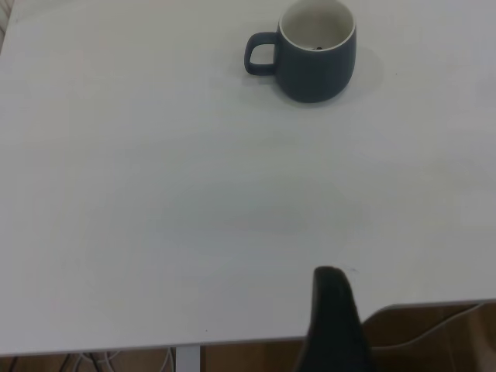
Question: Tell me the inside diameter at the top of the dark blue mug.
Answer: approximately 7.2cm

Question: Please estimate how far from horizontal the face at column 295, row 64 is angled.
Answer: approximately 89°

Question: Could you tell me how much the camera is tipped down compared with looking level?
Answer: approximately 62°

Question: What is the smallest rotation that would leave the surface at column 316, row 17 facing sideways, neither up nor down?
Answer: approximately 2°

